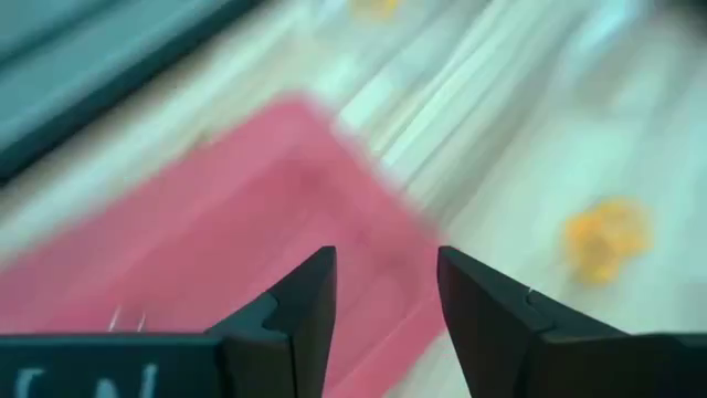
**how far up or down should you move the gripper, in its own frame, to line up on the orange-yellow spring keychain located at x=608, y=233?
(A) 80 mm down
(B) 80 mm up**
A

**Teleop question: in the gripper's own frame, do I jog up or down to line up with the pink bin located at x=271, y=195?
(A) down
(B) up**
A

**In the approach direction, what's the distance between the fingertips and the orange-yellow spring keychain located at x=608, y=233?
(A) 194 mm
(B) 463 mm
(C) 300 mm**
A

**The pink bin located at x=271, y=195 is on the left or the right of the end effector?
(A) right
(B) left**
B

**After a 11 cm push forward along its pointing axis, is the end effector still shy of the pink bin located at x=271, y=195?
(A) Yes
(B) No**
A

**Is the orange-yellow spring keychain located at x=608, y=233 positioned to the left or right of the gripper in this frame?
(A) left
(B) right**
B

